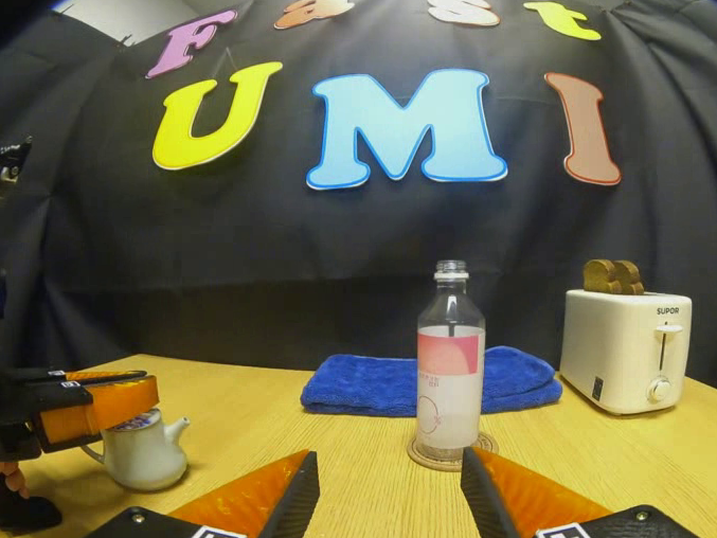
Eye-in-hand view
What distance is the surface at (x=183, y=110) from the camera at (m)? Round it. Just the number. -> 0.64
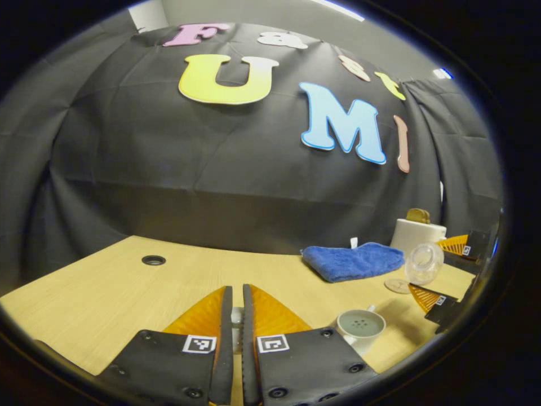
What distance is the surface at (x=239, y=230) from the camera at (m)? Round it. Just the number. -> 0.51
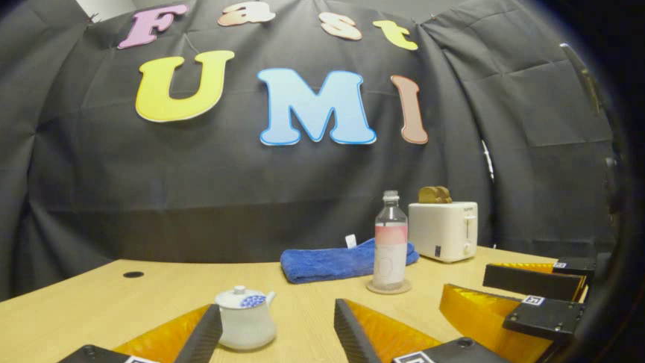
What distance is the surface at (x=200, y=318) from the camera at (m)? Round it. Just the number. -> 0.10
